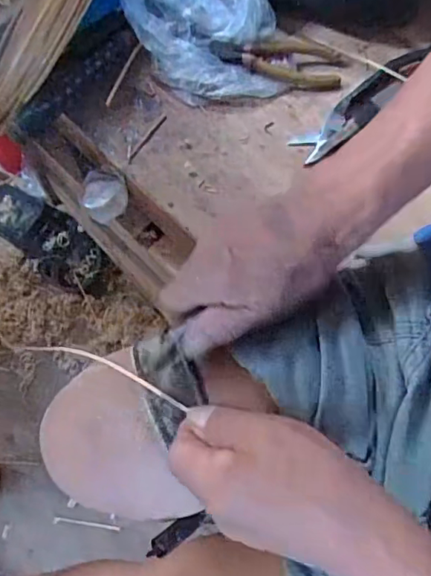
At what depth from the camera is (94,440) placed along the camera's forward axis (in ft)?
1.060

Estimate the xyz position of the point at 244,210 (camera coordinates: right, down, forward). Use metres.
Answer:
(0.029, -0.079, 0.527)

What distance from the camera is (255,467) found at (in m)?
0.258

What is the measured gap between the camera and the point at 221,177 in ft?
1.801

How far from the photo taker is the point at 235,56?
1.871 ft

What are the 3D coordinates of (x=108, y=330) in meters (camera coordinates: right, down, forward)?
(-0.159, 0.063, 0.764)

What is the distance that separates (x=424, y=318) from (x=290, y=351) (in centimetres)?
8.4

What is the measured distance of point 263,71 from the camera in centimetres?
58.0

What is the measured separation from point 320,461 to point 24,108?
489 mm

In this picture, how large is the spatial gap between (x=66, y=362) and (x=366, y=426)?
21.52 inches

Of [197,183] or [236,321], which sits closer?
[236,321]

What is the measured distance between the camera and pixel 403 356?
324 mm

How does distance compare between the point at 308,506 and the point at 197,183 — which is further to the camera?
the point at 197,183

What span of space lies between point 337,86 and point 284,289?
39.2cm

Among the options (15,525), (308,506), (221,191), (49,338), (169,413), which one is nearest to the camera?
(308,506)

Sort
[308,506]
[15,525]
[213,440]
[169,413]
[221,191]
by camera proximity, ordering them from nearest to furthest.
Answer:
[308,506]
[213,440]
[169,413]
[221,191]
[15,525]

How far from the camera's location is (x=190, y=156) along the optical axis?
0.556 metres

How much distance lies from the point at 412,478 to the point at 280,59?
1.524 ft

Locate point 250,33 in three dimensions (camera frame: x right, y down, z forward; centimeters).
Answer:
(3.8, -28.6, 57.8)

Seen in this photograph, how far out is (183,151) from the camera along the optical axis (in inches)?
21.95

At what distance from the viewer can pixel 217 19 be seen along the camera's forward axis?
1.897 feet

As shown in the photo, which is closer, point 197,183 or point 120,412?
point 120,412
